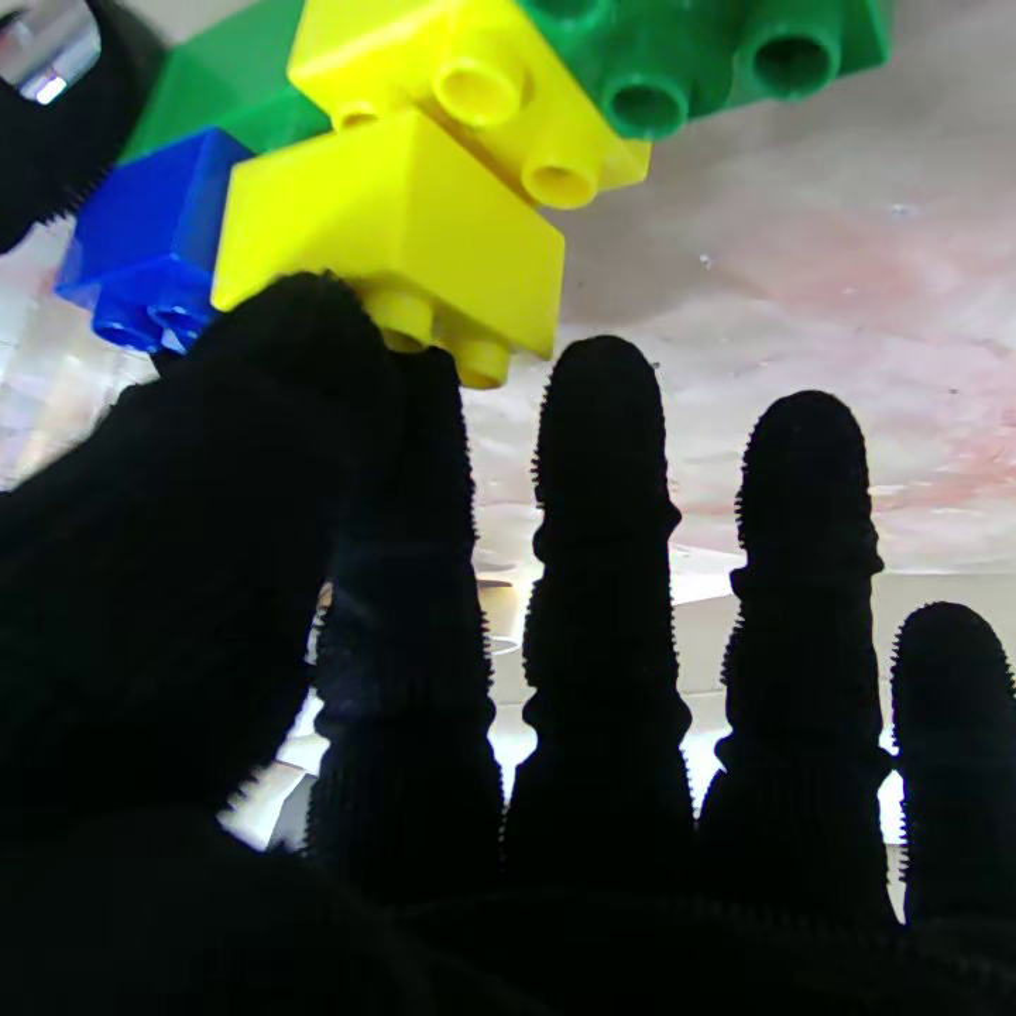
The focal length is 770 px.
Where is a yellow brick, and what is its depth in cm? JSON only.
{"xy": [373, 206], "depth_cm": 9.1}
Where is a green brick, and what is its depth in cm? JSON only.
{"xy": [222, 86], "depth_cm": 10.7}
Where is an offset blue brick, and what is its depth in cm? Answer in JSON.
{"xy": [134, 277], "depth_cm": 11.1}
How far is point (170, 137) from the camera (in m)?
0.112
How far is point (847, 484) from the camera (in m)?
0.121
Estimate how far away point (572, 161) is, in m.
0.094
